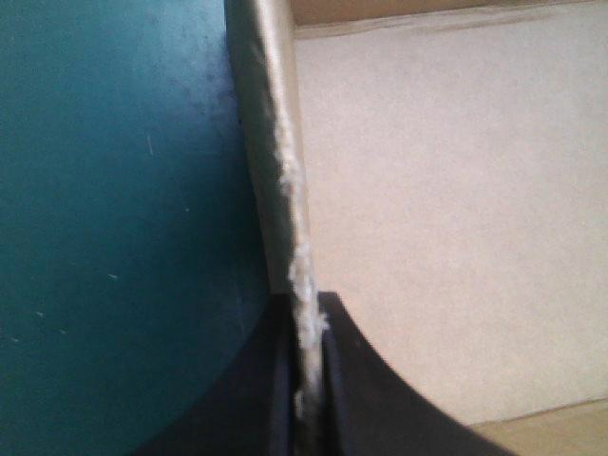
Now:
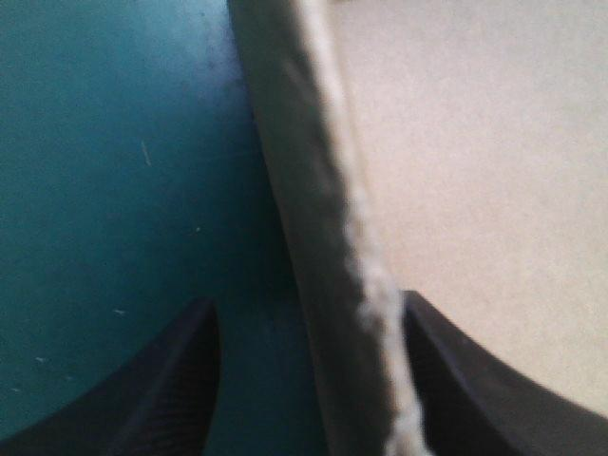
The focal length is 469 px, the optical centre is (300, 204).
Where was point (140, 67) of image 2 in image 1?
[151, 74]
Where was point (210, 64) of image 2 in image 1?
[209, 76]
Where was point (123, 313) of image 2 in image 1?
[116, 278]
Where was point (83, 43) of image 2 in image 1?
[106, 50]
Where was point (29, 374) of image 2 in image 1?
[28, 326]
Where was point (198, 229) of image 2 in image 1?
[186, 211]
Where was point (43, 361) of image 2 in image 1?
[42, 315]
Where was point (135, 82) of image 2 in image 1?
[146, 85]
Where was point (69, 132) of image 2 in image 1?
[87, 121]
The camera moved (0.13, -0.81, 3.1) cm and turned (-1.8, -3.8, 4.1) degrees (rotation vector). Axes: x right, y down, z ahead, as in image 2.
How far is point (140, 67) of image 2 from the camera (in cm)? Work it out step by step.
Match in image 1: (151, 74)
Lens distortion: small
With the camera's turn undone = (151, 74) rotated by (1.8, 3.8, -4.1) degrees = (174, 70)
Disparity in x = 174 − 140 = 34 px
Pixels from centre = 174 − 300 = -126 px
Depth = (focal length × move right − pixels from centre × move ahead) ÷ disparity = (469 × 0.13 − (-126) × 3.1) ÷ 34 = (60.97 − (-390.6)) ÷ 34 = 451.57 ÷ 34 = 13.3 cm
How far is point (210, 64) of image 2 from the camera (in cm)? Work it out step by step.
Match in image 1: (209, 76)
Lens distortion: small
With the camera's turn undone = (209, 76) rotated by (1.8, 3.8, -4.1) degrees = (231, 67)
Disparity in x = 231 − 210 = 21 px
Pixels from centre = 231 − 300 = -69 px
Depth = (focal length × move right − pixels from centre × move ahead) ÷ disparity = (469 × 0.13 − (-69) × 3.1) ÷ 21 = (60.97 − (-213.9)) ÷ 21 = 274.87 ÷ 21 = 13.1 cm
